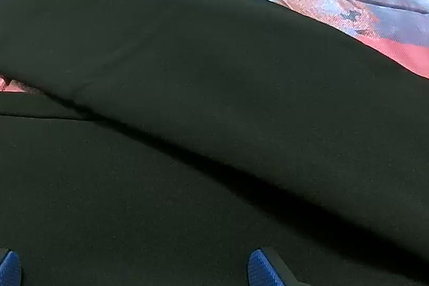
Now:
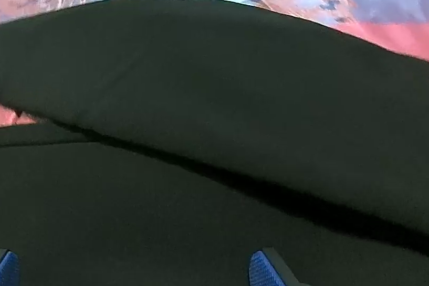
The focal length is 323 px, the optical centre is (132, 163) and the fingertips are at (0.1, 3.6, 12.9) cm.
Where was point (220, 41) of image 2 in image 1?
[240, 31]
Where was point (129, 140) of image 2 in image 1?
[128, 124]
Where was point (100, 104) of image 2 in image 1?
[100, 82]
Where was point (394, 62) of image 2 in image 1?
[412, 81]
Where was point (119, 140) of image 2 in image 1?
[117, 123]
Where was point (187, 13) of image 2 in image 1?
out of view
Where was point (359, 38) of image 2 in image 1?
[379, 52]
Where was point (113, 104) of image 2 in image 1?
[114, 83]
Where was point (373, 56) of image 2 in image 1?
[391, 72]
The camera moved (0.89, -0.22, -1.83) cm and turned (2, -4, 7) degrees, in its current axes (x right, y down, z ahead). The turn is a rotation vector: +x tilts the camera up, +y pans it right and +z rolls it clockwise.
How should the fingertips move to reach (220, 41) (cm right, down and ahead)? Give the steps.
Same point in image 1: (240, 31)
Lens distortion: too large to triangulate
Depth ≈ 18.1 cm
Right of the camera ≈ 5.3 cm
Down from the camera ≈ -7.4 cm
From the fingertips = (right, down, depth) - fingertips = (5.3, -7.4, 18.1) - (0.1, 3.6, 12.9) = (5.2, -11.0, 5.2) cm
Between the fingers? no
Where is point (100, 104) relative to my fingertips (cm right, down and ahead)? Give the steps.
Same point in image 1: (100, 82)
Lens distortion: too large to triangulate
Depth ≈ 18.8 cm
Right of the camera = (x - centre x) · depth / focal length = (100 - 132) · 18.8 / 323 = -1.9 cm
Down from the camera = (y - centre y) · depth / focal length = (104 - 163) · 18.8 / 323 = -3.4 cm
From the fingertips = (right, down, depth) - fingertips = (-1.9, -3.4, 18.8) - (0.1, 3.6, 12.9) = (-2.0, -7.0, 5.9) cm
Between the fingers? no
